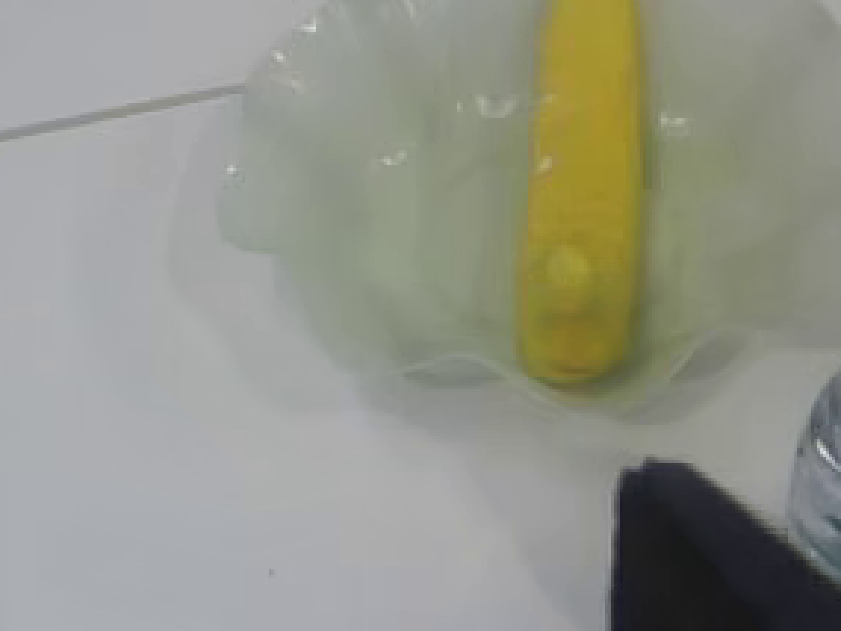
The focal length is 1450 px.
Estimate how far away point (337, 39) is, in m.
0.530
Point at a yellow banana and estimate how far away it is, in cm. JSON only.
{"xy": [576, 302], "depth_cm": 39.4}
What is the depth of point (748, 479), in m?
0.437
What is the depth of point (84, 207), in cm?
56.8
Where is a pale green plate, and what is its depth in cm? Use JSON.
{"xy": [379, 175], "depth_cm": 53.7}
